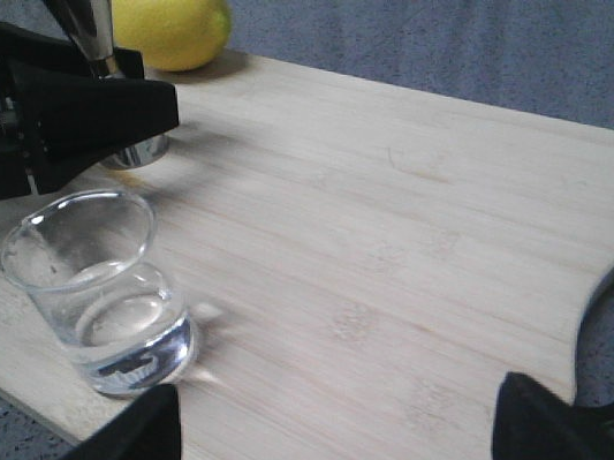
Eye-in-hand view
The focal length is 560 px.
jaw alignment to the jigger - 12 cm left and 8 cm up
the lemon left-right offset from the jaws - 10 cm left
the lemon depth along approach from the gripper tips - 29 cm
